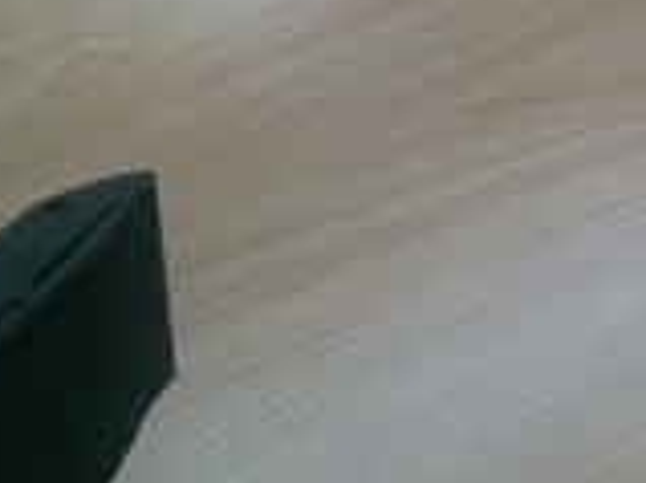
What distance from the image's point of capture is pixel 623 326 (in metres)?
0.184

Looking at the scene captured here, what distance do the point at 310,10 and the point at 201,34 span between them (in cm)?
2.9

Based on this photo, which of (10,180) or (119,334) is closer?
(119,334)

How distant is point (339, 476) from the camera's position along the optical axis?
0.577ft

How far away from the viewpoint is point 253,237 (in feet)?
0.661

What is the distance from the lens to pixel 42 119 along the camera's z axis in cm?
22.1

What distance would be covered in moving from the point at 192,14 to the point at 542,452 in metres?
0.141

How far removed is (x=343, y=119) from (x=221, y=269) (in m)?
0.047

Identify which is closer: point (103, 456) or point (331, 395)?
point (103, 456)

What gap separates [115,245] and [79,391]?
1.4cm

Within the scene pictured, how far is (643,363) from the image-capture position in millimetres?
180

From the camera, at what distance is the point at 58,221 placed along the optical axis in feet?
0.291

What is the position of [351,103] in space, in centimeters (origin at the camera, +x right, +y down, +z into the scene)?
(0.7, -3.4, 21.7)

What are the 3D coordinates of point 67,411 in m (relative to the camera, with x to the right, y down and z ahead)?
(-0.021, 0.014, 0.082)

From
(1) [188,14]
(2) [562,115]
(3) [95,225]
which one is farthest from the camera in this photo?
(1) [188,14]

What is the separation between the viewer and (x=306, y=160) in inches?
8.26

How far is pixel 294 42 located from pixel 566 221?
3.29 inches

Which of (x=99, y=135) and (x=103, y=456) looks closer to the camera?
(x=103, y=456)

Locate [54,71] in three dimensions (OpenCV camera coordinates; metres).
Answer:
(-0.065, -0.043, 0.228)

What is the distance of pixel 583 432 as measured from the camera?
0.175 m

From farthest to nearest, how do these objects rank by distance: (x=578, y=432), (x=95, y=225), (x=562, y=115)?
(x=562, y=115)
(x=578, y=432)
(x=95, y=225)

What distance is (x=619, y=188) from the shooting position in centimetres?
19.9
